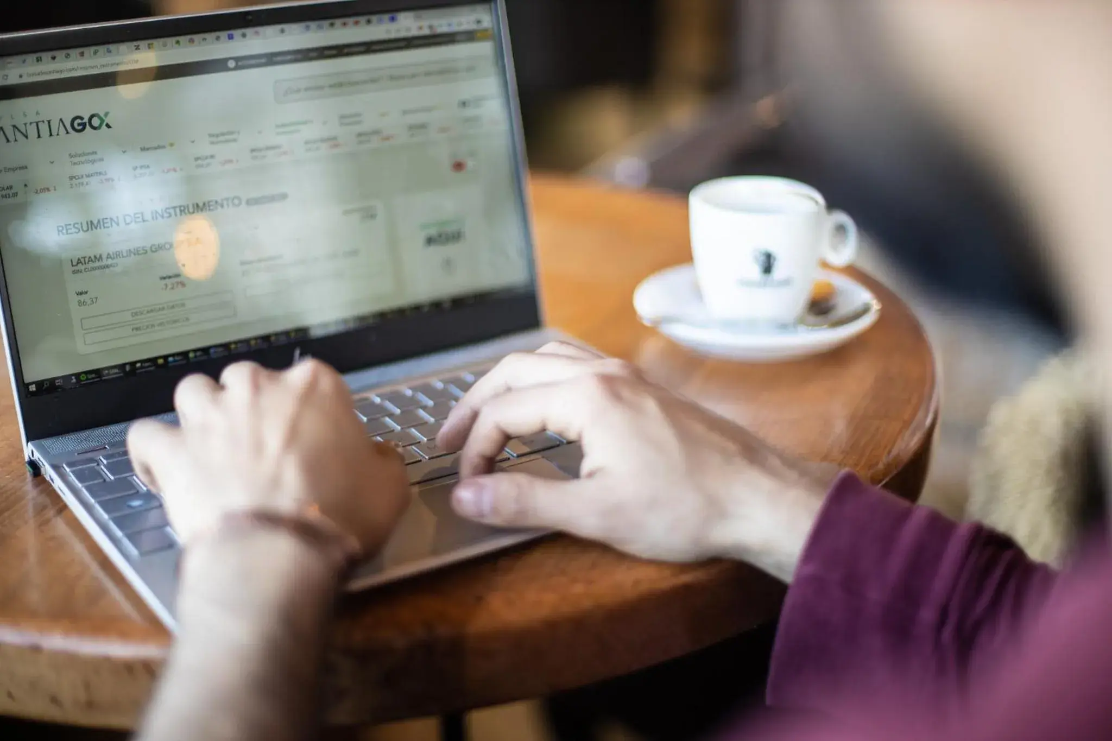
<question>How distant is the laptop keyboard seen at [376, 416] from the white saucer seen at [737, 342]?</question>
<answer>0.225 m</answer>
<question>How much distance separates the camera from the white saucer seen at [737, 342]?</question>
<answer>0.978 m</answer>
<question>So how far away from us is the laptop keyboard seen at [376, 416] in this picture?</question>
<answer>0.918 m</answer>
